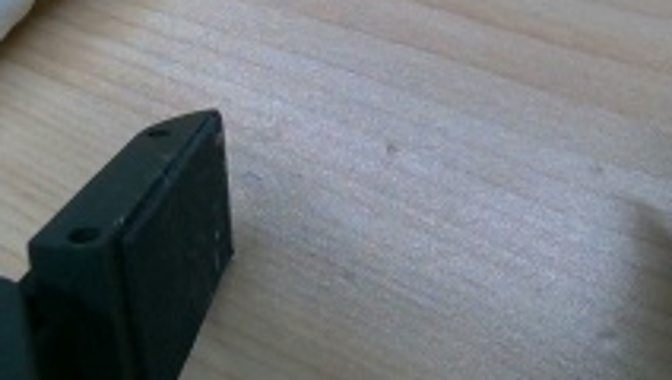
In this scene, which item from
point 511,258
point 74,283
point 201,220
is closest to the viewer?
point 74,283

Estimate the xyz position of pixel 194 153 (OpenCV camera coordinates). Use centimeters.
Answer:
(-1.6, -0.4, 7.9)

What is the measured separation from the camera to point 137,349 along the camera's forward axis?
66 mm

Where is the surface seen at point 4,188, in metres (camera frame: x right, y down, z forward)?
(-0.052, -0.001, 0.115)

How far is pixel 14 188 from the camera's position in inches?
4.51

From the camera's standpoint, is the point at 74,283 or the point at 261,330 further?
the point at 261,330

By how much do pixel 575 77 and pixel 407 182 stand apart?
3.5 cm

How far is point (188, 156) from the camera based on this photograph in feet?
0.253

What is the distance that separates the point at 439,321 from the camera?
0.101 meters

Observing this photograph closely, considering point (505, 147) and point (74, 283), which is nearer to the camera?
point (74, 283)

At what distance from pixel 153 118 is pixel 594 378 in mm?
79

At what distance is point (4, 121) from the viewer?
120 mm

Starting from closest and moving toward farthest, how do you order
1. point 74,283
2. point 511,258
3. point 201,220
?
point 74,283, point 201,220, point 511,258

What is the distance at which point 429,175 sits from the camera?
110 mm

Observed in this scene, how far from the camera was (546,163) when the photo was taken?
0.357ft

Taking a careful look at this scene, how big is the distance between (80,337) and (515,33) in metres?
0.087

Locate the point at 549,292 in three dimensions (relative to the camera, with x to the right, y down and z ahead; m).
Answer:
(0.032, 0.015, 0.101)

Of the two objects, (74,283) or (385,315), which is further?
(385,315)

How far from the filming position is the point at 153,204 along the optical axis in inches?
2.69

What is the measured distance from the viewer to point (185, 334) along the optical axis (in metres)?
0.079

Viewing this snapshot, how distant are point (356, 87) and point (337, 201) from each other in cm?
2.1
